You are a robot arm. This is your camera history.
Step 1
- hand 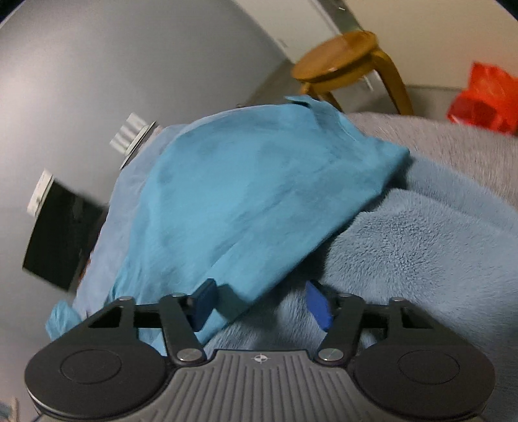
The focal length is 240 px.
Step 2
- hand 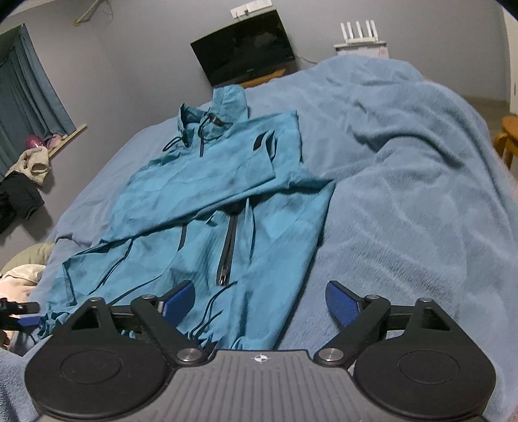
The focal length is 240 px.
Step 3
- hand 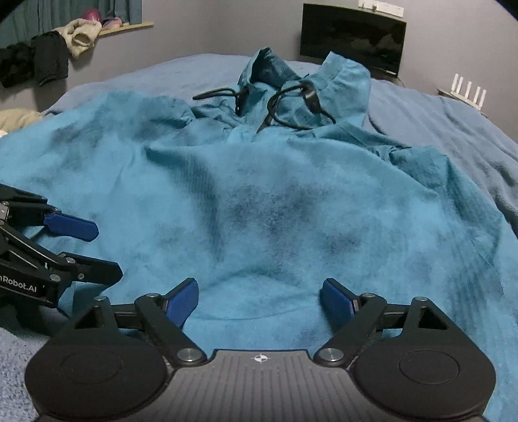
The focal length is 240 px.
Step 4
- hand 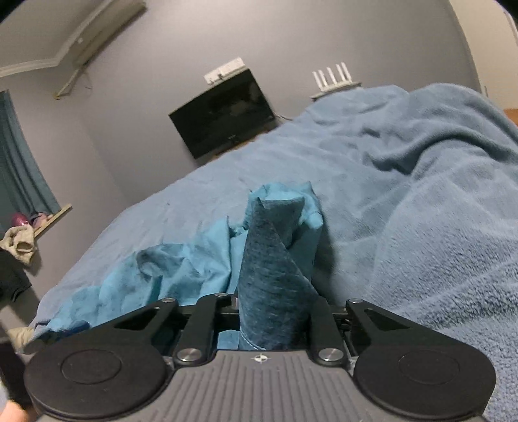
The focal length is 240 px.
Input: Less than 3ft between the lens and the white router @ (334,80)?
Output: No
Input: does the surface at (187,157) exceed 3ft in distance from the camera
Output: Yes
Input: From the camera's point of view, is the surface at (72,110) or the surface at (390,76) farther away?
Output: surface at (72,110)
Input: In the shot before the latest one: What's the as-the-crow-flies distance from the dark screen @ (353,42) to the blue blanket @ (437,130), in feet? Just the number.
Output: 4.6
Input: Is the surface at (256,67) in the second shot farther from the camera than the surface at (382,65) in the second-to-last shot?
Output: Yes
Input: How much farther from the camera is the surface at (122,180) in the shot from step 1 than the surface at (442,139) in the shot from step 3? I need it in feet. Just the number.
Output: 1.2
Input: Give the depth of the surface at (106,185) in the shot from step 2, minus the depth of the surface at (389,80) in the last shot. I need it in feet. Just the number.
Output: -2.5
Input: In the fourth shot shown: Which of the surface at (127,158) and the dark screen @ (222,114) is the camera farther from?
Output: surface at (127,158)
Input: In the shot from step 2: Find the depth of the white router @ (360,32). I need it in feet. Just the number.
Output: 5.1
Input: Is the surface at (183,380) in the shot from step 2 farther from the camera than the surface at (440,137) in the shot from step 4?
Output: No
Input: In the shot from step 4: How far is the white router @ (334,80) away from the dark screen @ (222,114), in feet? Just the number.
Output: 3.4
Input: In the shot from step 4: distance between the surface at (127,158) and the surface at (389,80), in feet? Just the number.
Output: 9.4
